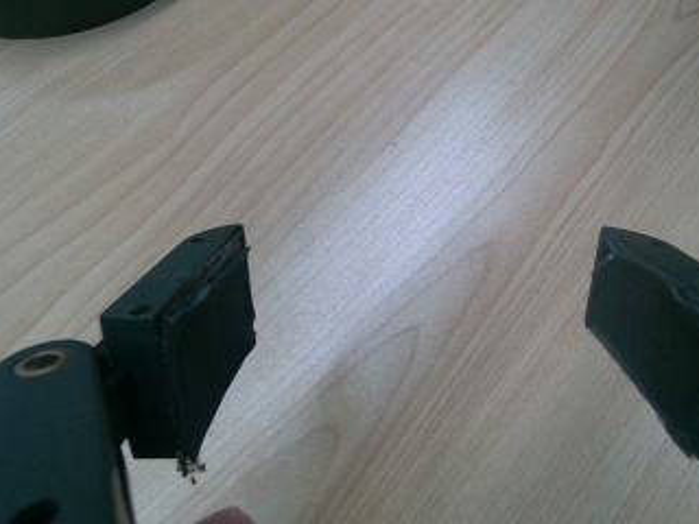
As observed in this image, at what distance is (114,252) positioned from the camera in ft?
0.575

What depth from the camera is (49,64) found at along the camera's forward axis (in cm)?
21.1

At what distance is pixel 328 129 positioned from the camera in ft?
0.612

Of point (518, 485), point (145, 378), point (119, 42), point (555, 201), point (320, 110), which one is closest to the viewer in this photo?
point (145, 378)

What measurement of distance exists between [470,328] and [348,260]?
0.047 meters

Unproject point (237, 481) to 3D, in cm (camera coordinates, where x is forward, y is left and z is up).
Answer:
(14.3, 3.3, -6.5)

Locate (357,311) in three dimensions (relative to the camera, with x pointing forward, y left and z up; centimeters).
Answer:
(15.9, -0.3, -1.6)

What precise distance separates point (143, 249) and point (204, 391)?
104 mm

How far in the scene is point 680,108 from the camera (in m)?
0.176

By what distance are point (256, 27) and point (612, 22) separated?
0.154 metres

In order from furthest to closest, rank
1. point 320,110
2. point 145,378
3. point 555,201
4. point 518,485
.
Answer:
1. point 320,110
2. point 555,201
3. point 518,485
4. point 145,378

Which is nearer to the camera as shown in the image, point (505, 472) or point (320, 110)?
point (505, 472)

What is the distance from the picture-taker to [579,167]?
0.560 ft

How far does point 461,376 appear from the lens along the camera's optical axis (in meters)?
0.148

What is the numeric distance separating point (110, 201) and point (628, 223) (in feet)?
0.620

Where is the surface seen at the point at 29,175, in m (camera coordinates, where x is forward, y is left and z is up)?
(0.191, 0.121, 0.033)

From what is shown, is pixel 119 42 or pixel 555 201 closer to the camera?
pixel 555 201

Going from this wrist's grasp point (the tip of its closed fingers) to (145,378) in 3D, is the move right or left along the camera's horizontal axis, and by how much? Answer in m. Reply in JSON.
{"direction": "left", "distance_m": 0.051}

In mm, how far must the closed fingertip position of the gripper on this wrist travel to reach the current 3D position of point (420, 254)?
54

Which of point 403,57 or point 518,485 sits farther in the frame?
point 403,57

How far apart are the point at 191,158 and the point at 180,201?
19 millimetres

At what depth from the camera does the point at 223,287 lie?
0.093 meters

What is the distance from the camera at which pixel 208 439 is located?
0.487 feet

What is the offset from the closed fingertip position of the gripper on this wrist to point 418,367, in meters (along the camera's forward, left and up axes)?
(0.040, -0.002, -0.032)

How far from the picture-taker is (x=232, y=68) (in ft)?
0.663

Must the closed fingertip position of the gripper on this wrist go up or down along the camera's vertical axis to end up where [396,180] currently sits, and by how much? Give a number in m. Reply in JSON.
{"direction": "up", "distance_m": 0.032}

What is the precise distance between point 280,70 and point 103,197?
0.279ft
